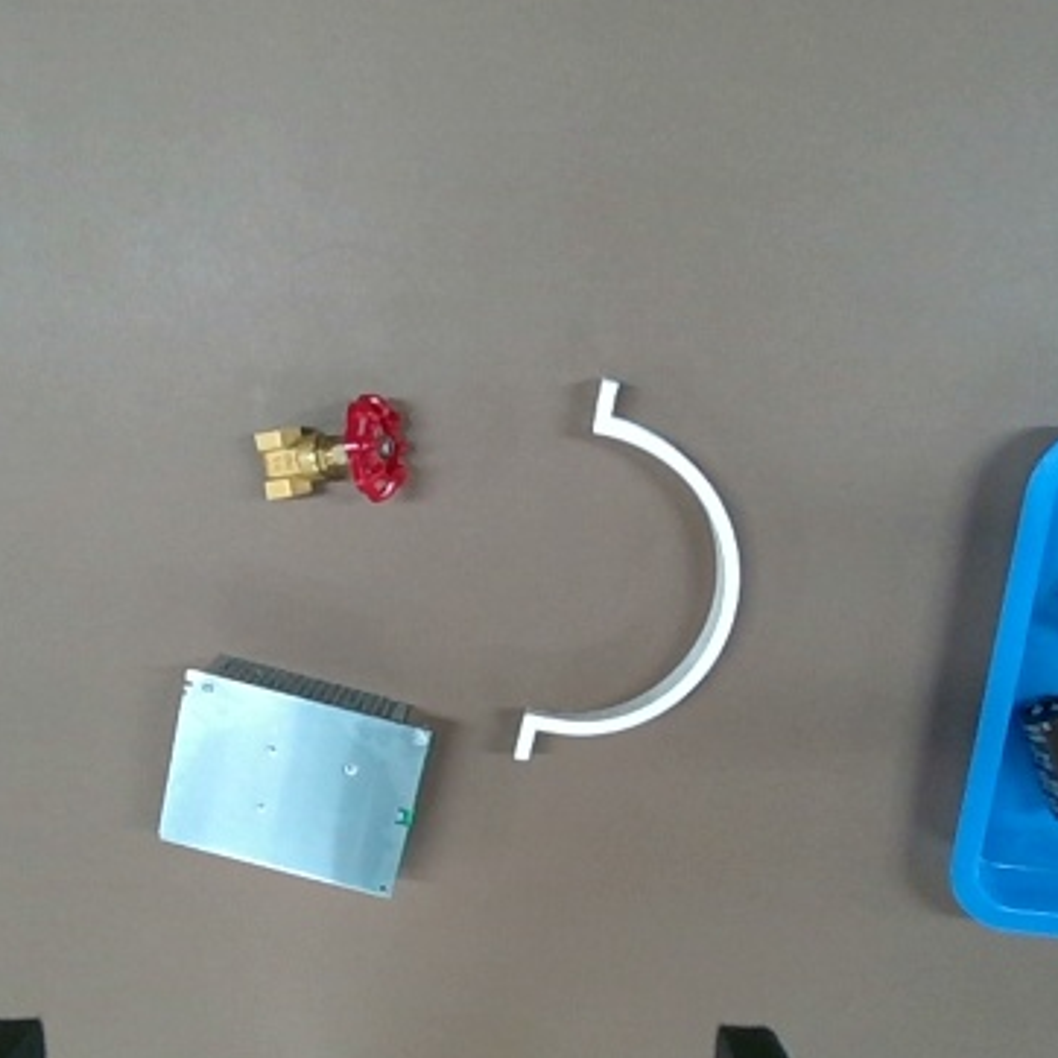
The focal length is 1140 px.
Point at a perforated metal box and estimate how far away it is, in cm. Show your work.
Position in the image: (296, 770)
Opposite edges: (177, 743), (417, 806)
Size in the image = √((417 − 177)² + (806 − 743)²) = 248 px
Physical size ≈ 13.0 cm
Distance = focal length × physical size / size in the image = 1140 × 13.0 / 248 = 59.8 cm
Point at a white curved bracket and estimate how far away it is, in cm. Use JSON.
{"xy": [600, 720], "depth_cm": 58.6}
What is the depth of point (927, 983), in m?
0.632
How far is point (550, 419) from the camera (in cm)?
57.0
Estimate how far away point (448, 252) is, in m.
0.554
